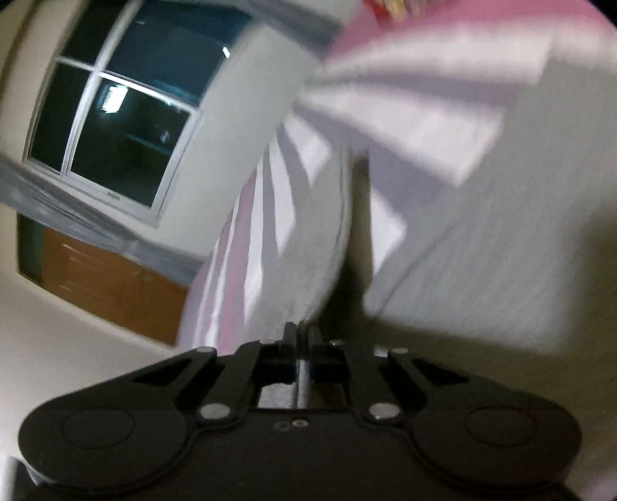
If you measured straight from the point at 255,355 to the point at 114,310 with a ruler, what would you get? In centimeters, please.

272 cm.

Where along the depth axis is the point at 333,139, counting from the camera? In centimeters, please.

36 cm.

Distance, the point at 333,139 to the point at 162,229? In centimeters, please.

189 cm.

Which of the two, the point at 151,189 or the point at 255,355, is further from the camera?

The point at 151,189.

How far are the point at 166,322 and the point at 151,189 from each other? In centimeters, please.

122 cm.

